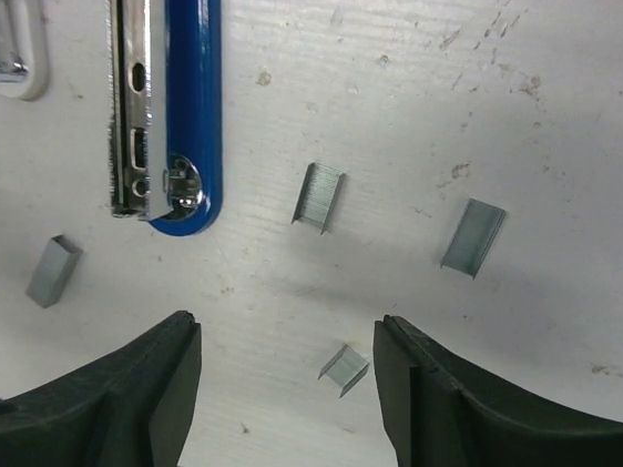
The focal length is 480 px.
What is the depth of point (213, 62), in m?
0.175
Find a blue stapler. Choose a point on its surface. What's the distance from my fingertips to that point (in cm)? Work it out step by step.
Where the fingertips would meet: at (286, 321), depth ≈ 14.9 cm
Blue stapler: at (163, 29), depth ≈ 15.9 cm
Forward = object depth − fingertip depth = 15.9 − 14.9 = 1.0 cm
Right of the fingertips ≈ -4.1 cm
Down from the fingertips ≈ -9.5 cm
Straight-line distance = √(forward² + right² + down²) = √(1.0² + (-4.1)² + (-9.5)²) = 10.4 cm
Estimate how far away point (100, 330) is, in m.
0.234
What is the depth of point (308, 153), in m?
0.180
